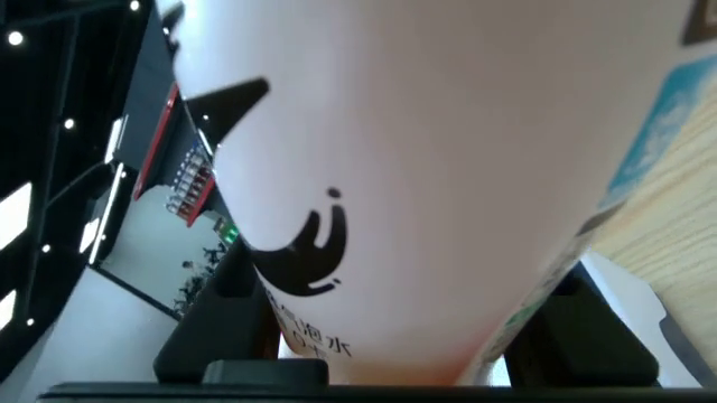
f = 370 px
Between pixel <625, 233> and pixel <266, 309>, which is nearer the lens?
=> pixel <266, 309>
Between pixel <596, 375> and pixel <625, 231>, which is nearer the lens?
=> pixel <596, 375>
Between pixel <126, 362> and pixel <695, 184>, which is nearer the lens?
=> pixel <695, 184>
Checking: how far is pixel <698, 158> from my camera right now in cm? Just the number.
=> 22.6
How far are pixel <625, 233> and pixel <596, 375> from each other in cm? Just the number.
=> 22.8
